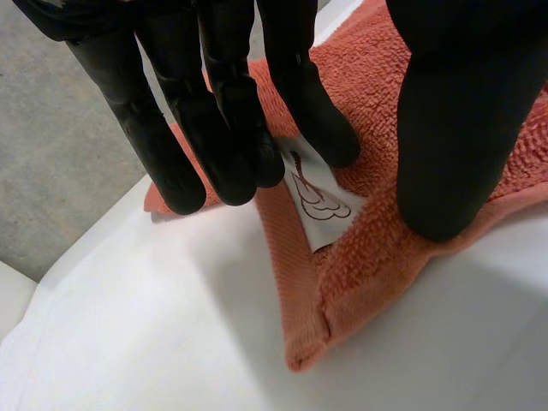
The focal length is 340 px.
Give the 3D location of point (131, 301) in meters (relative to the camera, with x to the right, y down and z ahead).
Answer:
(-0.092, 0.060, 0.215)

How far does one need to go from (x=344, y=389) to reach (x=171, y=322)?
104mm

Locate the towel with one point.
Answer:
[385,258]

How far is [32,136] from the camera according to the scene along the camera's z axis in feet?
1.554

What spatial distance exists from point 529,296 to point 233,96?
0.116 metres

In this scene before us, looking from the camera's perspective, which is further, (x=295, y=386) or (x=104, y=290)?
(x=104, y=290)

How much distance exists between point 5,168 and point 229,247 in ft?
1.512

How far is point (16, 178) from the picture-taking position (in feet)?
1.566

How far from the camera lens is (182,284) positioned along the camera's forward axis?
0.188 meters

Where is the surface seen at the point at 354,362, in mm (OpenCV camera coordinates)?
(23, 44, 96)

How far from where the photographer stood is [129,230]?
1.133 ft

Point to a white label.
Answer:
(318, 205)

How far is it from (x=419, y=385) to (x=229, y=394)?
6.4cm

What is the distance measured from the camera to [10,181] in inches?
18.71

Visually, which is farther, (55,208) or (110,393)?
(55,208)

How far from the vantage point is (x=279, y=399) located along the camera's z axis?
0.102 metres

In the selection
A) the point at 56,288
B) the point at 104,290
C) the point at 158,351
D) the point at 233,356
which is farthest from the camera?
the point at 56,288

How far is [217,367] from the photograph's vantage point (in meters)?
0.126

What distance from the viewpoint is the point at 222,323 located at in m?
0.143
